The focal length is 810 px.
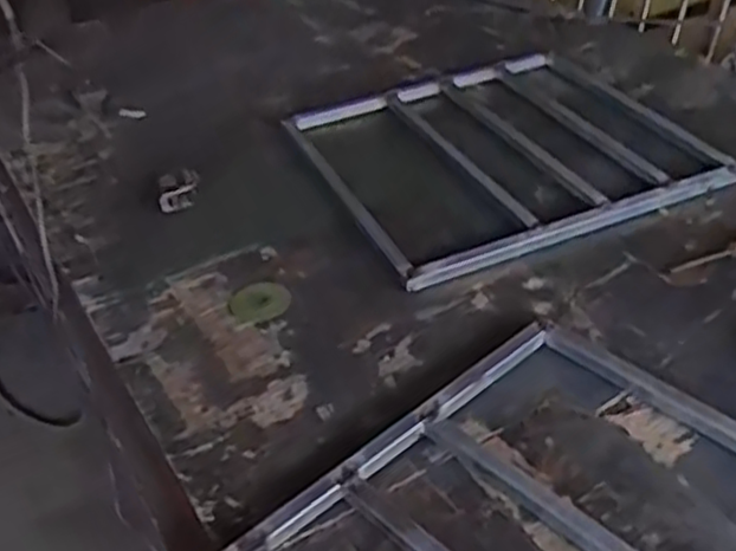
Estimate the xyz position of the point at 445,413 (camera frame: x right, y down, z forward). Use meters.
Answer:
(0.082, 0.145, 0.848)

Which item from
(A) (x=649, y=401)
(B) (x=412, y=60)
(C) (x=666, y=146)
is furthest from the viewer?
(B) (x=412, y=60)

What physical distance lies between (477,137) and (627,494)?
769 mm

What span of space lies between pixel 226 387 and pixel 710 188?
72.9cm

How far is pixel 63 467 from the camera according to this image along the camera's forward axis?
185.2 cm

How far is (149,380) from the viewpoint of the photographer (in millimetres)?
952

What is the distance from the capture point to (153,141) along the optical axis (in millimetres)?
1493

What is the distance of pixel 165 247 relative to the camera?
1443 millimetres

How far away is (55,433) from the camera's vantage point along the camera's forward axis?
191.4cm

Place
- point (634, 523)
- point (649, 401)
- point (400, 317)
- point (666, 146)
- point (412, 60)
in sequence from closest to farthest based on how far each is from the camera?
point (634, 523) → point (649, 401) → point (400, 317) → point (666, 146) → point (412, 60)

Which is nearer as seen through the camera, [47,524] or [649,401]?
[649,401]

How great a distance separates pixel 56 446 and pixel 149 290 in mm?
988

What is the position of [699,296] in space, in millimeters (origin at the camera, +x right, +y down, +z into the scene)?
(408, 25, 976)

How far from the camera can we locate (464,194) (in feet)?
3.851

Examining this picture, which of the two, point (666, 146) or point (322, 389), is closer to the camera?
point (322, 389)

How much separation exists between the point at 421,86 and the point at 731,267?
0.707 m

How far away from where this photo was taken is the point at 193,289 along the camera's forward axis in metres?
1.092

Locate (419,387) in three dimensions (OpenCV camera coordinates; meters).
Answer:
(0.056, 0.123, 0.883)

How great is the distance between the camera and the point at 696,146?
123.6 centimetres

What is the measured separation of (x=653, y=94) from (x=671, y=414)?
753 millimetres

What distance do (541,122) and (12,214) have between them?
0.900m

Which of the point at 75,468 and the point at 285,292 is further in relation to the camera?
the point at 75,468

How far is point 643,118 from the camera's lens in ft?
4.242
